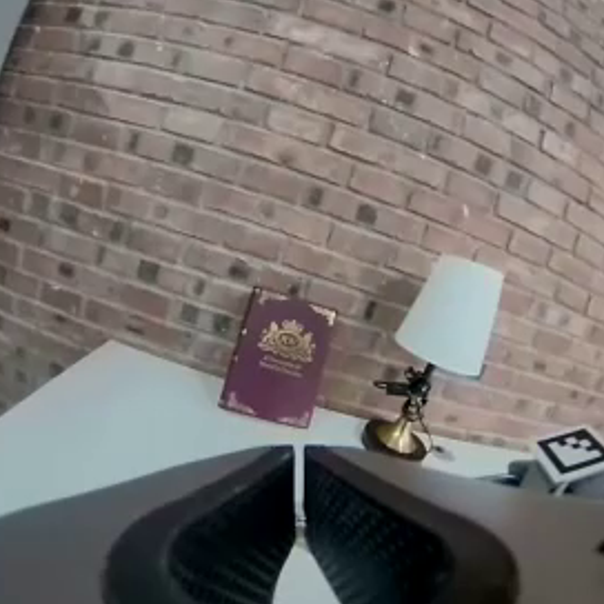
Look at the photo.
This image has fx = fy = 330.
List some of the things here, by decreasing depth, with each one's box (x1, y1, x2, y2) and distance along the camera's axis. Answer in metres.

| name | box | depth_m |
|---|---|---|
| maroon book | [220, 289, 338, 429] | 0.568 |
| table lamp | [362, 258, 504, 462] | 0.495 |

